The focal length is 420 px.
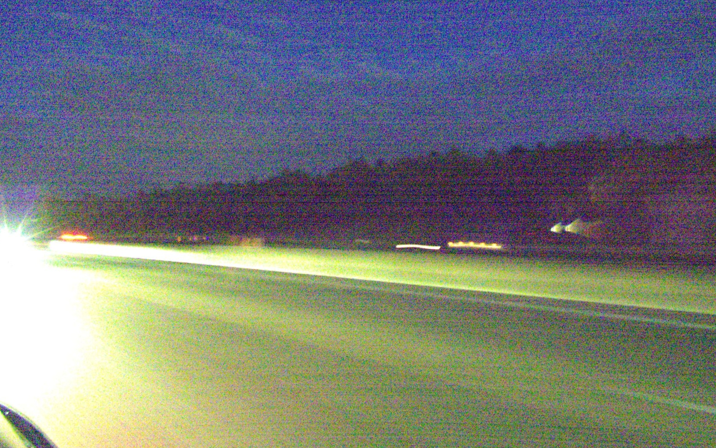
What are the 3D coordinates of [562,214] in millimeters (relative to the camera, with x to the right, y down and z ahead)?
(16118, -724, 32781)

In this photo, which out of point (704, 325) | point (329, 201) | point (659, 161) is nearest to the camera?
point (704, 325)

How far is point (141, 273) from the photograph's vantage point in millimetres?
15507

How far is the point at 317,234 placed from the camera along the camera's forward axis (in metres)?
48.8

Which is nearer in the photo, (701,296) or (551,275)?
(701,296)

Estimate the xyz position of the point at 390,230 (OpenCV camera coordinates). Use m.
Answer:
(3.33, 0.64, 42.52)

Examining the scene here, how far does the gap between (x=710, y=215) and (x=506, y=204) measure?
14526 millimetres

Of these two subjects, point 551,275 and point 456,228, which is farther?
point 456,228

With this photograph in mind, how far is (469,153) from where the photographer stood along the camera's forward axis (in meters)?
43.9

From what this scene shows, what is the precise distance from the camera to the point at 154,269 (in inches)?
671

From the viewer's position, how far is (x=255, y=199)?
2628 inches

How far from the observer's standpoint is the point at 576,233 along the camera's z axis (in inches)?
1208

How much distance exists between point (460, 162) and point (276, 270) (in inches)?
1270

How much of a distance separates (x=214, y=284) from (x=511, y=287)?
307 inches

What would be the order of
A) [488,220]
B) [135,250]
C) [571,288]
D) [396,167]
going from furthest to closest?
[396,167]
[488,220]
[135,250]
[571,288]

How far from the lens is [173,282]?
12452mm

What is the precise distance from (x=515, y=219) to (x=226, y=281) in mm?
28899

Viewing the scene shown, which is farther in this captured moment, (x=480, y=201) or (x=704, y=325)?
(x=480, y=201)

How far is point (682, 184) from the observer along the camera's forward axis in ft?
98.2

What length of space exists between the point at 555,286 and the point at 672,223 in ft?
82.3

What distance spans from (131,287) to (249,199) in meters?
55.7

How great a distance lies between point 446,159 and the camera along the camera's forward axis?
44804 millimetres

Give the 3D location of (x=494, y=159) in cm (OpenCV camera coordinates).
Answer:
(1254, -574, 3818)
